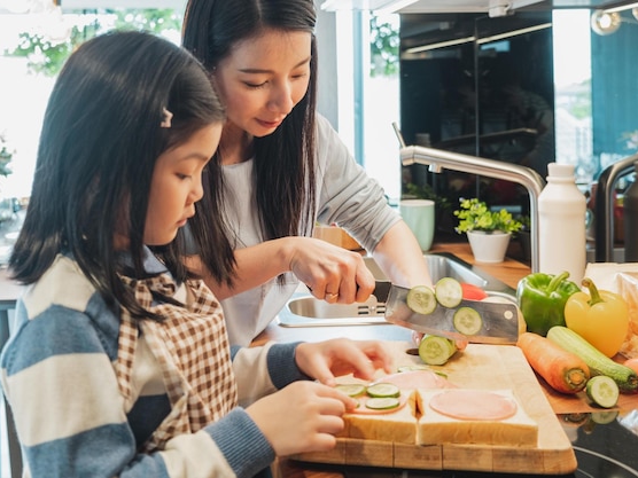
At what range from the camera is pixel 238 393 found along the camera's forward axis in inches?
50.1

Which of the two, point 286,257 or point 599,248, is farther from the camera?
point 599,248

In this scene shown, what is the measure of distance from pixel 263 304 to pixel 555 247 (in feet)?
2.23

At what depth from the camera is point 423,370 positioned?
134cm

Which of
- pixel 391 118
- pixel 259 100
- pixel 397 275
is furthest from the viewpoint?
pixel 391 118

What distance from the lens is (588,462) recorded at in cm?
113

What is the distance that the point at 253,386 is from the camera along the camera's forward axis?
129 cm

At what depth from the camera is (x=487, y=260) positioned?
2.73 metres

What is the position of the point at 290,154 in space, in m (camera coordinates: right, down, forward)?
(-0.06, -0.17, 1.65)

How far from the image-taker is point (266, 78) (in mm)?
1404

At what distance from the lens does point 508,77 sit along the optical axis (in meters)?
2.78

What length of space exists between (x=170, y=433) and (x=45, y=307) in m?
0.21

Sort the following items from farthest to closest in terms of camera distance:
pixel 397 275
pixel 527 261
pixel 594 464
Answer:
pixel 527 261 > pixel 397 275 > pixel 594 464

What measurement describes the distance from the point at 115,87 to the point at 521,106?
204 centimetres

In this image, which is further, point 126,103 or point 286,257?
point 286,257

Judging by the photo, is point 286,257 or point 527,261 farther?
point 527,261

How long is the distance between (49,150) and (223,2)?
575mm

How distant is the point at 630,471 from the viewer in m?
1.10

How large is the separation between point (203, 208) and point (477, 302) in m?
0.53

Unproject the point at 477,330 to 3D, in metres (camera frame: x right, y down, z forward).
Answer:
(0.28, 0.16, 1.44)

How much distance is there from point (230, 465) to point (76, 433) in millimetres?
179

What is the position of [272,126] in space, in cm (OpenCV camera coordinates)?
(-8, -20, 146)

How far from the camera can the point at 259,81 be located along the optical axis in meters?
1.40
